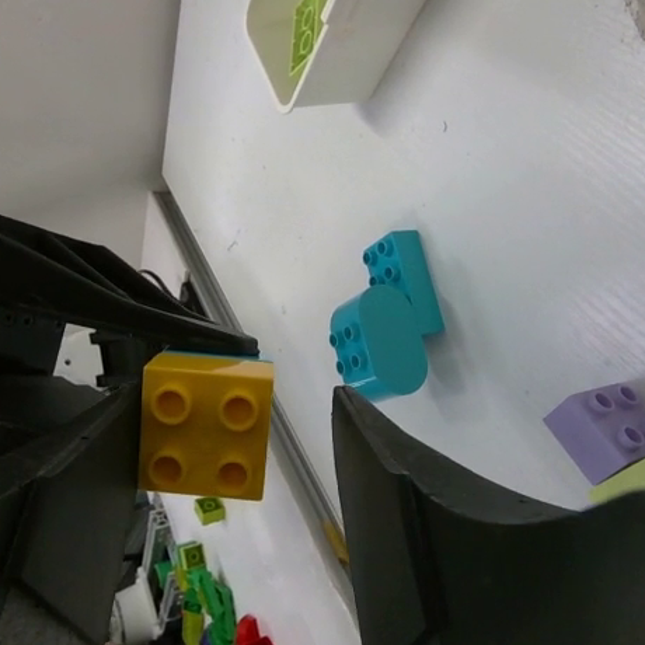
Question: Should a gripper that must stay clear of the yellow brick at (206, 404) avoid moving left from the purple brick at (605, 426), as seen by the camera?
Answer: yes

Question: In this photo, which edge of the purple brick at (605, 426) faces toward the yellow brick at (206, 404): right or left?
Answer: left

